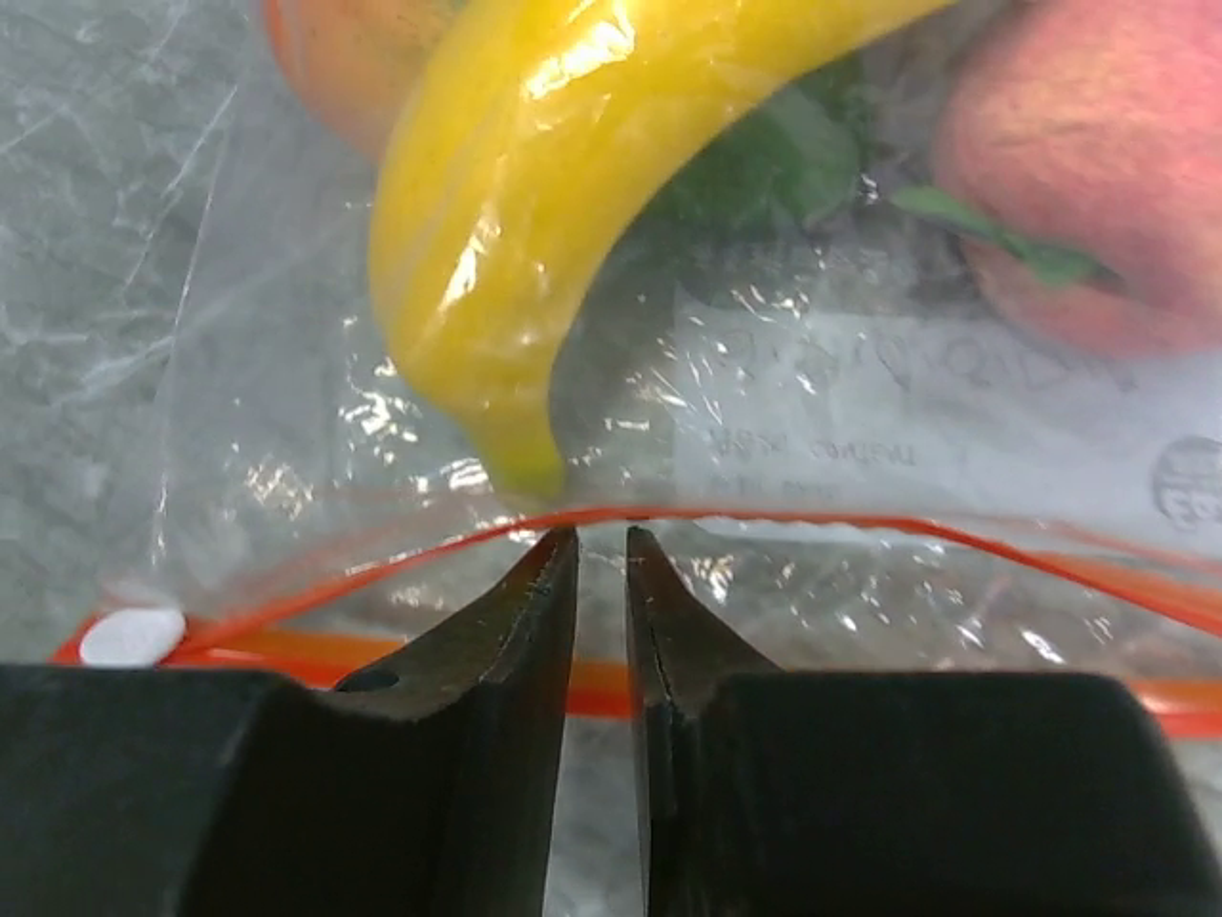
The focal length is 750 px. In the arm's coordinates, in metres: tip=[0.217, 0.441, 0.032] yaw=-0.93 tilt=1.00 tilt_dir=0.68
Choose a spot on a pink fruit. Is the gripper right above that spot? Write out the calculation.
Pink fruit: at (1079, 134)
Spot straight below the gripper: (608, 548)
Error right in the picture ≈ 0.079 m
Error up in the picture ≈ 0.064 m
Picture right, in the arm's axes = (cos(yaw), sin(yaw)) = (cos(-0.93), sin(-0.93)) = (0.598, -0.802)
Picture up, in the arm's axes = (-sin(yaw), cos(yaw)) = (0.802, 0.598)
Move = error right × picture right + error up × picture up = 0.079 × (0.598, -0.802) + 0.064 × (0.802, 0.598) = (0.099, -0.025) m
Goal = tip + move = (0.217, 0.441) + (0.099, -0.025) = (0.316, 0.416) m
Distance to move = √(0.099² + (-0.025)²) = 0.102 m
Lined up (within 0.02 m)? 0.102 ≥ 0.02, so no
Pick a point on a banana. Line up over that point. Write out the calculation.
Banana: at (554, 113)
Spot straight below the gripper: (608, 548)
Error right in the picture ≈ -0.002 m
Error up in the picture ≈ 0.060 m
Picture right, in the arm's axes = (cos(yaw), sin(yaw)) = (cos(-0.93), sin(-0.93)) = (0.598, -0.802)
Picture up, in the arm's axes = (-sin(yaw), cos(yaw)) = (0.802, 0.598)
Move = error right × picture right + error up × picture up = -0.002 × (0.598, -0.802) + 0.060 × (0.802, 0.598) = (0.047, 0.037) m
Goal = tip + move = (0.217, 0.441) + (0.047, 0.037) = (0.264, 0.478) m
Distance to move = √(0.047² + 0.037²) = 0.060 m
Lined up before moving (within 0.02 m)? 0.060 ≥ 0.02, so no
